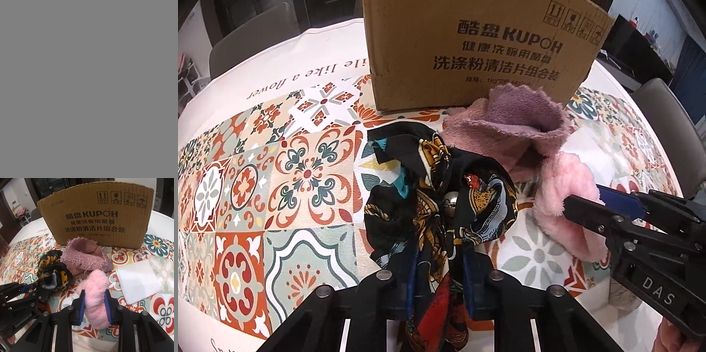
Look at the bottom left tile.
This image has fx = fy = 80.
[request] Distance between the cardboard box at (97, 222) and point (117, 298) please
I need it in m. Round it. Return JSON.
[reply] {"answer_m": 0.15}
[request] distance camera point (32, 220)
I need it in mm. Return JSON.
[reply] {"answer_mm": 611}
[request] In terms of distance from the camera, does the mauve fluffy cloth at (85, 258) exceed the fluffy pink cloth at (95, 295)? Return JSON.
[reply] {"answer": true}
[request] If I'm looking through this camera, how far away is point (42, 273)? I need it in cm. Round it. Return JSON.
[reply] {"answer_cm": 15}
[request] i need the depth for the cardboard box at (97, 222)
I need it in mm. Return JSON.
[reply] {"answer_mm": 143}
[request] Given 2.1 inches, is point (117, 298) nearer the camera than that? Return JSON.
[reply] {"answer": false}
